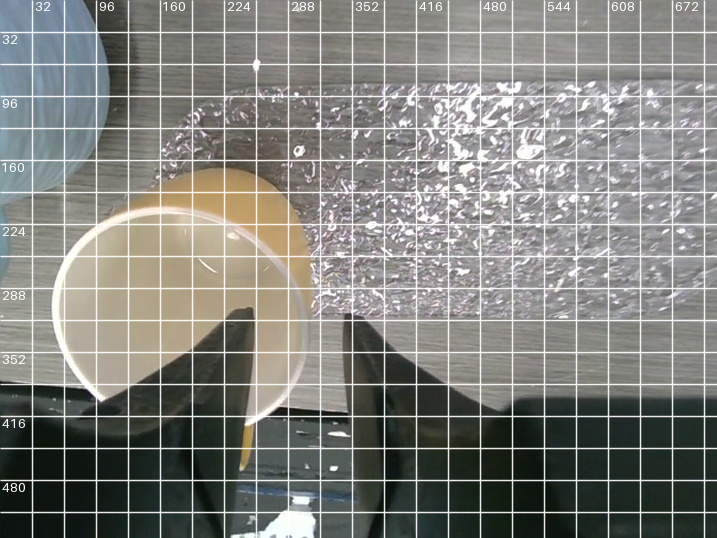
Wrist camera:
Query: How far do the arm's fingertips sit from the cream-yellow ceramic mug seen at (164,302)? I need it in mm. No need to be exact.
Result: 77 millimetres
